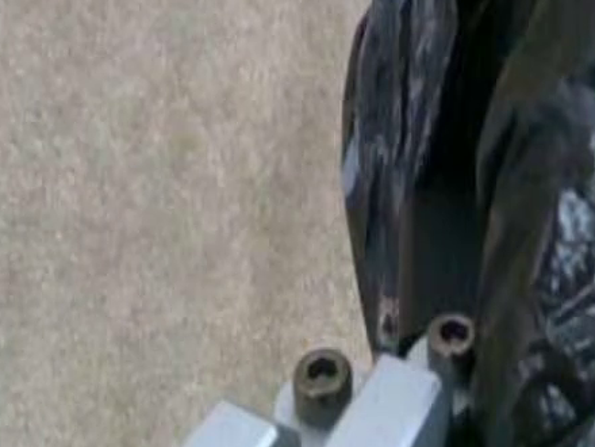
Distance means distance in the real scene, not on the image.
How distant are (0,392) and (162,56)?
16.1 centimetres

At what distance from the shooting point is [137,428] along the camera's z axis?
1.352ft

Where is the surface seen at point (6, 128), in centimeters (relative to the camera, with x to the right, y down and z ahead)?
(-15.1, -3.9, 38.5)

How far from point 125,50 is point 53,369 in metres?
0.138

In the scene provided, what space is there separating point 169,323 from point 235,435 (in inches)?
13.37

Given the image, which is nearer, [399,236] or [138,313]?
[399,236]

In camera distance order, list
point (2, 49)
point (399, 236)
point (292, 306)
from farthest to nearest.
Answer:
point (292, 306) > point (2, 49) > point (399, 236)

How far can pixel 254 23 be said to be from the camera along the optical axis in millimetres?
430

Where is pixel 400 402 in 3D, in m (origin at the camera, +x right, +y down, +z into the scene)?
(0.013, 0.017, 0.085)

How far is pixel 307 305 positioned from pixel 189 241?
84 millimetres

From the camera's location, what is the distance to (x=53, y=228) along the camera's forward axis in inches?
15.54

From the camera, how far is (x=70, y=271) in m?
0.399

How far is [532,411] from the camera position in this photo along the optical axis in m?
0.079

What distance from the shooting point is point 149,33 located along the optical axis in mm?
407

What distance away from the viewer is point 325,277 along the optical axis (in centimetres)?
45.7

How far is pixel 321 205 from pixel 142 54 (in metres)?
0.132

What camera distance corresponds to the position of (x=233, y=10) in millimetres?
425

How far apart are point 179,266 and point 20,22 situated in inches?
5.15

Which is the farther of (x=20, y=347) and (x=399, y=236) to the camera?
(x=20, y=347)

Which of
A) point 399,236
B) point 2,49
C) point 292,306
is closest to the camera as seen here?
point 399,236

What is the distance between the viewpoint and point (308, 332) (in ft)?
1.486

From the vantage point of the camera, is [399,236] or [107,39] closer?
[399,236]

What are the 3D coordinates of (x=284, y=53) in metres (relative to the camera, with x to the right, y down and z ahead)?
(-0.007, -0.084, 0.439)
